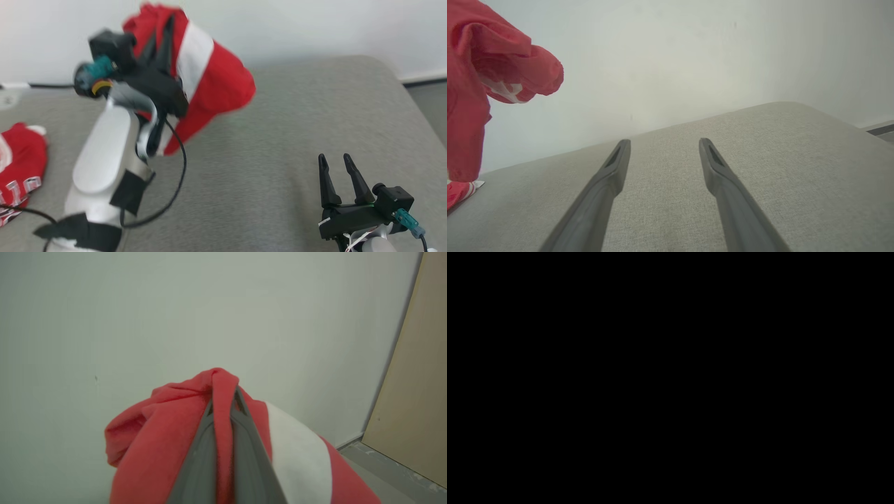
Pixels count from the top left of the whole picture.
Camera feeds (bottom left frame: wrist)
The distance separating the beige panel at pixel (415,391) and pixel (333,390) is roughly 49 cm.
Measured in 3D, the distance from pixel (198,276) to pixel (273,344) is 31 cm.
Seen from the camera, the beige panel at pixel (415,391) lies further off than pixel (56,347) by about 53 cm.
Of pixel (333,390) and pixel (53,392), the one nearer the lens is pixel (53,392).
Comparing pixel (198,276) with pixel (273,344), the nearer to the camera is pixel (198,276).
